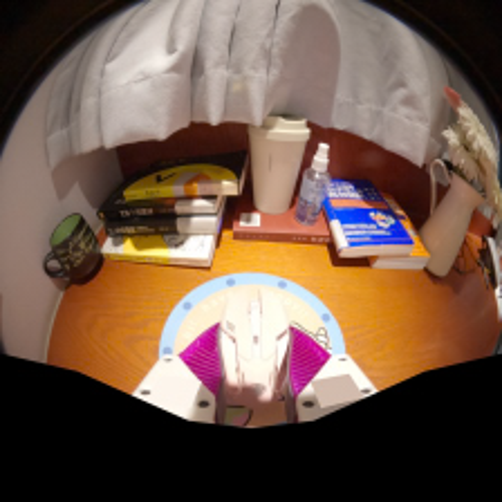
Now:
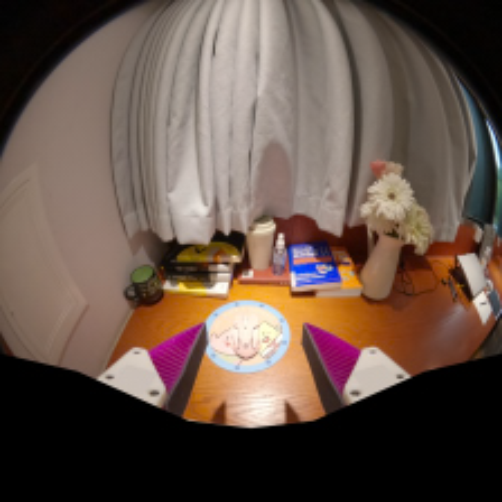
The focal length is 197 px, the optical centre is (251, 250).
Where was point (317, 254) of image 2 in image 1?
[363, 196]
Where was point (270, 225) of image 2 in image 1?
[301, 125]
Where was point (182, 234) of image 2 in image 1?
[113, 122]
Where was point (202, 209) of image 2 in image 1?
[162, 62]
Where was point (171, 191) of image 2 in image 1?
[113, 59]
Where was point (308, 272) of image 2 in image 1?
[359, 223]
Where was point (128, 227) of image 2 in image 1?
[52, 152]
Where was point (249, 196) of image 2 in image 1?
[271, 55]
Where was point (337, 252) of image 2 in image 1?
[387, 199]
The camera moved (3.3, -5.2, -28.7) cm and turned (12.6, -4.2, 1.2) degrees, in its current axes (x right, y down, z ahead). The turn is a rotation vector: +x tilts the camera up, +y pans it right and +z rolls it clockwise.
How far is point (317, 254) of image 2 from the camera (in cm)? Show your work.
Match in image 1: (363, 196)
Lens distortion: too large to triangulate
Depth: about 62.3 cm
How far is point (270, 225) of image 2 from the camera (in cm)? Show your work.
Match in image 1: (301, 125)
Lens distortion: too large to triangulate
Depth: about 53.8 cm
